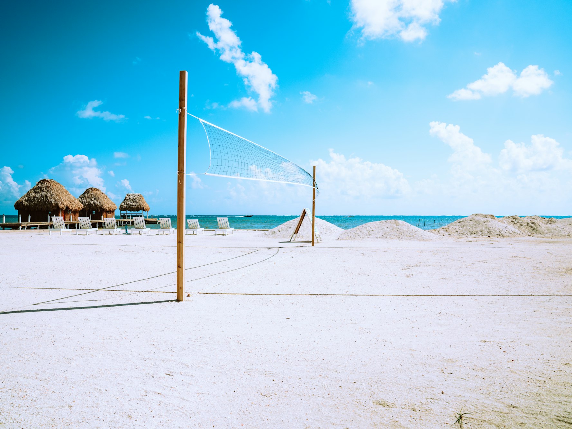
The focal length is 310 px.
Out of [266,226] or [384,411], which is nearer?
[384,411]

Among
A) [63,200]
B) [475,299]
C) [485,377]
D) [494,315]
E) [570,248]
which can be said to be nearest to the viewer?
[485,377]

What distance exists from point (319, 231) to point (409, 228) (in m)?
5.14

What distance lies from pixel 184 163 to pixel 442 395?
4499mm

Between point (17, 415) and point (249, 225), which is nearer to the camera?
point (17, 415)

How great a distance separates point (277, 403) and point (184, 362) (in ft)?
3.54

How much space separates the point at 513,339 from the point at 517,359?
0.60 meters

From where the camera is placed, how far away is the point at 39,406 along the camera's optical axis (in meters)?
2.24

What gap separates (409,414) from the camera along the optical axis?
2217 mm

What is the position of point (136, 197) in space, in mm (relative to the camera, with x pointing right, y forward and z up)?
(-17933, 36930, 2041)

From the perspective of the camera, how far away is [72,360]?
9.57ft

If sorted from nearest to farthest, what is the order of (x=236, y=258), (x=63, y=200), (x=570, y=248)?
1. (x=236, y=258)
2. (x=570, y=248)
3. (x=63, y=200)

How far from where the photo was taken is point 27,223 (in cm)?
2429

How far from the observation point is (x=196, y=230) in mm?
20224

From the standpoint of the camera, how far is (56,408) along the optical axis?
2217mm

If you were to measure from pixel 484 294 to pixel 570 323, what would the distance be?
1530 mm

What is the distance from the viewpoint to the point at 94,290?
19.0 feet

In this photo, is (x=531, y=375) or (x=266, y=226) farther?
(x=266, y=226)

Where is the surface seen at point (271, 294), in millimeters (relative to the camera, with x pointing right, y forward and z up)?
(-267, 5589, -1444)

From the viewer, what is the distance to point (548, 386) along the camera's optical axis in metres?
2.57

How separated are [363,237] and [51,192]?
26.9 metres

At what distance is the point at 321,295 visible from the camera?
5543 mm

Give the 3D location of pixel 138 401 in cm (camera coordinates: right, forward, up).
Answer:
(-111, 232, -140)
